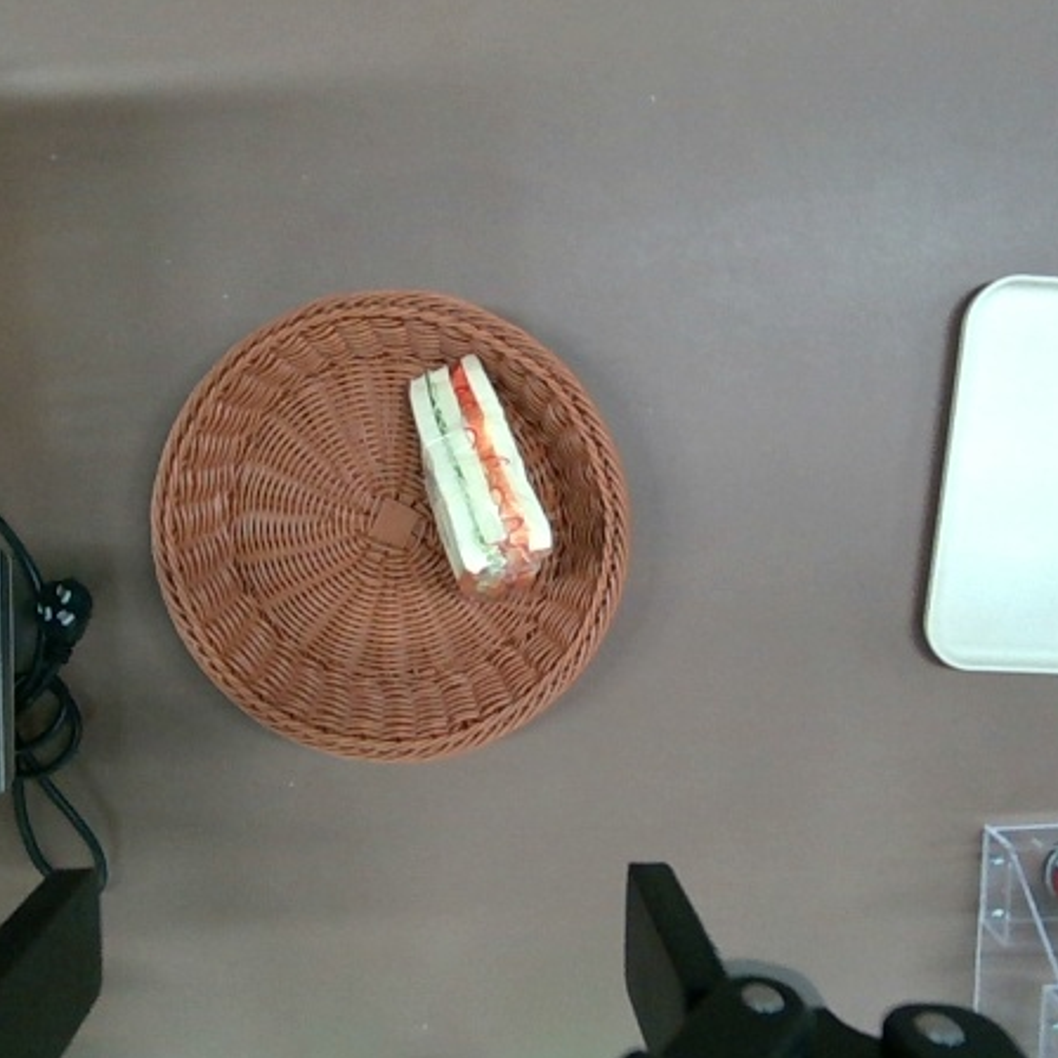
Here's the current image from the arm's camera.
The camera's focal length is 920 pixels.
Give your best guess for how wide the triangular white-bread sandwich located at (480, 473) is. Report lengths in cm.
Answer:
5.4 cm.
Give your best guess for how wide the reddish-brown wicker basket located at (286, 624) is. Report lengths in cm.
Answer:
29.1 cm.
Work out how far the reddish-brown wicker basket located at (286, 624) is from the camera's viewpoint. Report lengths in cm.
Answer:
60.2 cm.
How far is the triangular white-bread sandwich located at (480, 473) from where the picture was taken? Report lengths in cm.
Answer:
51.0 cm.
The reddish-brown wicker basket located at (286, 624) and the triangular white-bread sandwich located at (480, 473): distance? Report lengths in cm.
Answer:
18.4 cm.
